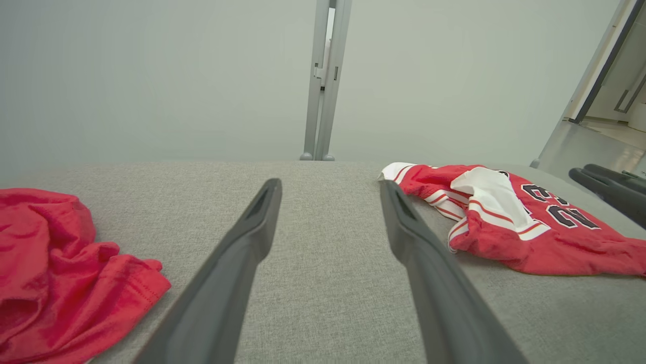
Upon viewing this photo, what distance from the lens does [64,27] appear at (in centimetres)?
49.9

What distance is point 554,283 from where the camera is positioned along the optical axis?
10.18 inches

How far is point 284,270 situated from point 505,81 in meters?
0.953

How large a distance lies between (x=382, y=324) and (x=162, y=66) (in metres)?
0.698

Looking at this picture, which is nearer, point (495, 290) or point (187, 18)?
point (495, 290)

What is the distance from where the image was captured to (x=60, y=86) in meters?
0.550

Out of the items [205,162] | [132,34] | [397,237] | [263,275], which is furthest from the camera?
[132,34]

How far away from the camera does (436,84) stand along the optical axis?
754mm

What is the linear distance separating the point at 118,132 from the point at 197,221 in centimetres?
55.9

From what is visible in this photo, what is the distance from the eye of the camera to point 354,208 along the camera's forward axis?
0.328 meters

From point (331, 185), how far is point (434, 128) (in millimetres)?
614

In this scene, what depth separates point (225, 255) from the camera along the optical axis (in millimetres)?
68

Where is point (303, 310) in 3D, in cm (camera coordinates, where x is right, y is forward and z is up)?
(-1.6, 20.2, -11.3)

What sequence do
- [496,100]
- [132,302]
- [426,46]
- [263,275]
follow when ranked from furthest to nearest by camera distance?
[496,100], [426,46], [263,275], [132,302]

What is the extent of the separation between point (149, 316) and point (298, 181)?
0.240m

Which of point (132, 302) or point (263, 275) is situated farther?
point (263, 275)

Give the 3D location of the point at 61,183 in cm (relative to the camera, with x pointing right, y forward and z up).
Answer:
(-35.4, 31.6, -1.3)

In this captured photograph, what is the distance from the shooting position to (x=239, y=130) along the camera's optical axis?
0.706 meters

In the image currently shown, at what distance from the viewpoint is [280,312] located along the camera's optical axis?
0.199m

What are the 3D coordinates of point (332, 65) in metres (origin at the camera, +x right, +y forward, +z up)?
(0.027, 0.666, 0.295)

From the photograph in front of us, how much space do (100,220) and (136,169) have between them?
0.127m

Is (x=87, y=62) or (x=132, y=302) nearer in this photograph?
(x=132, y=302)

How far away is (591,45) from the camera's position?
2.625 ft
